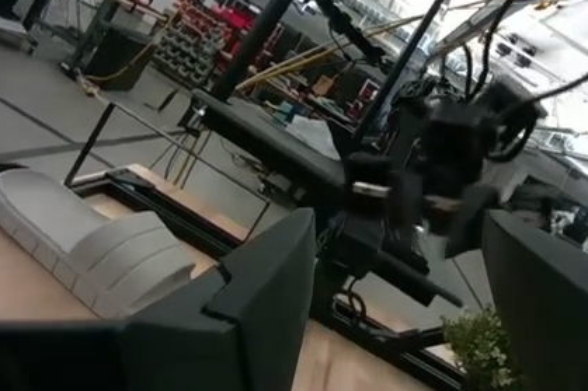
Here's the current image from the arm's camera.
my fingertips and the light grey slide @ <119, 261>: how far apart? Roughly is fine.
37 cm
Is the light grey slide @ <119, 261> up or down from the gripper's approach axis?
down
